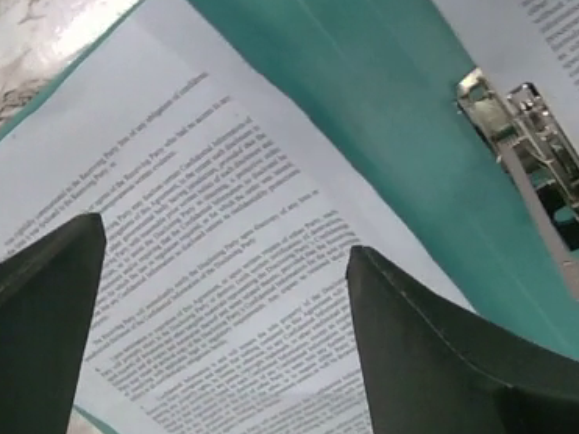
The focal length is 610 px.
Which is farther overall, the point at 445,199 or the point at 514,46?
the point at 445,199

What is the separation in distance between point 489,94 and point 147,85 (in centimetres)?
13.8

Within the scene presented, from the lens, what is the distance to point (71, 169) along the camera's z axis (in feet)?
0.88

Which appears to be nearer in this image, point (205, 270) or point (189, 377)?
point (205, 270)

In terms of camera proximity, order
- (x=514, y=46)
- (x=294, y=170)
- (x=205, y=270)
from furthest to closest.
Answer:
(x=205, y=270)
(x=294, y=170)
(x=514, y=46)

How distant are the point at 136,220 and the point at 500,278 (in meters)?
0.17

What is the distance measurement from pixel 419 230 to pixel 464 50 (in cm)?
8.2

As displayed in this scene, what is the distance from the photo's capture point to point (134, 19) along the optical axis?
0.23 meters

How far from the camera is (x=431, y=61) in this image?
24.4cm

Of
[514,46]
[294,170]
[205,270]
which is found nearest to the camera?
[514,46]

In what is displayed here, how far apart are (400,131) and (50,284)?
0.578 ft

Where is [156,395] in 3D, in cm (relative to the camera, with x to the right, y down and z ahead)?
(-7.2, 9.7, 33.3)

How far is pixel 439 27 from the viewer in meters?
0.24

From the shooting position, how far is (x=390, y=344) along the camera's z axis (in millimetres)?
110

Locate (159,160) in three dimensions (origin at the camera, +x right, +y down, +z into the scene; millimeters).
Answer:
(-57, -25, 265)

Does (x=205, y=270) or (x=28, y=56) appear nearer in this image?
(x=28, y=56)

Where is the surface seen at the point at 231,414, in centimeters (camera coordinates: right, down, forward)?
(-3.2, 10.7, 33.8)

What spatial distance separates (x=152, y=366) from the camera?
12.73 inches

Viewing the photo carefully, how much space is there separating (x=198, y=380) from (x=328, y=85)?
172 mm

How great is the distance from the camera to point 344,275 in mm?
294

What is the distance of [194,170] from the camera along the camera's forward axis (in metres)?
0.27

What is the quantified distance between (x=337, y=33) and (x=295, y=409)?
0.20 metres

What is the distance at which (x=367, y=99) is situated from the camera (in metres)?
0.25
